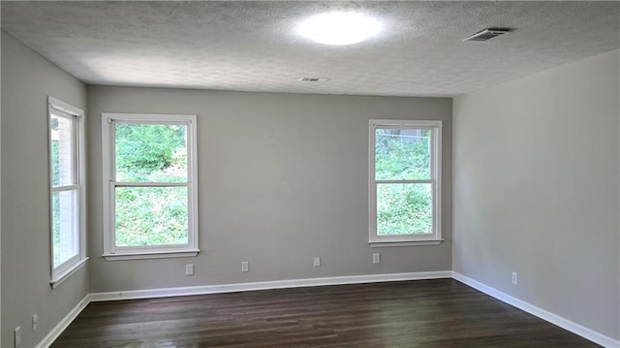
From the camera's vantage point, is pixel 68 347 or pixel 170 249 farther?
pixel 170 249

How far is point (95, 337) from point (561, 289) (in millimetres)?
4011

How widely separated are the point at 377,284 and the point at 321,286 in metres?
0.68

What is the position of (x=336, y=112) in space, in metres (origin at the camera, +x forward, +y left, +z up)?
(5.31, -0.32, 0.73)

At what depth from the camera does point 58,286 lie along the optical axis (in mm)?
3742

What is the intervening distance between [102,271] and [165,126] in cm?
169

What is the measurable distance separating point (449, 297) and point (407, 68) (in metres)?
2.53

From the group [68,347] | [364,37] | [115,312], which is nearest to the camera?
[364,37]

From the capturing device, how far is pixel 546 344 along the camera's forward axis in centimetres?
354

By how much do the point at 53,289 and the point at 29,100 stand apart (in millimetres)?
1524

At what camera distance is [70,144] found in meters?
4.27

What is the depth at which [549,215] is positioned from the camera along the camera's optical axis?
4023 mm

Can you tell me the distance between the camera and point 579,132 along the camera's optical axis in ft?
12.1

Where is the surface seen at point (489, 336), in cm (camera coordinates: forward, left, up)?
(370, -149, -135)

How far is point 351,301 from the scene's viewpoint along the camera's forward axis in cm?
466

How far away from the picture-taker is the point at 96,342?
3.60 metres

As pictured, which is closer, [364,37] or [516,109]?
[364,37]

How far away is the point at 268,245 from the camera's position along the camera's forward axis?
16.9 ft

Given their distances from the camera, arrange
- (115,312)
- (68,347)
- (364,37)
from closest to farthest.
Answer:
(364,37)
(68,347)
(115,312)

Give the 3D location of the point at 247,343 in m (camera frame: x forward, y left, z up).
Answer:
(3.56, 0.50, -1.35)

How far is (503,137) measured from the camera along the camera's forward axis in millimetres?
4672

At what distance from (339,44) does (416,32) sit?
54cm

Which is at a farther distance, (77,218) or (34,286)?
(77,218)
